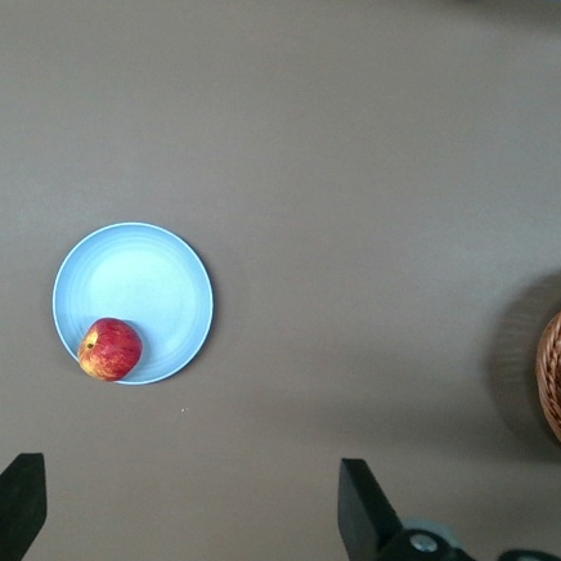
In the photo, the apple seen at (x=110, y=350) is found to the left of the gripper.
Along the camera's viewing axis, the apple seen at (x=110, y=350) is 57.8 centimetres out.
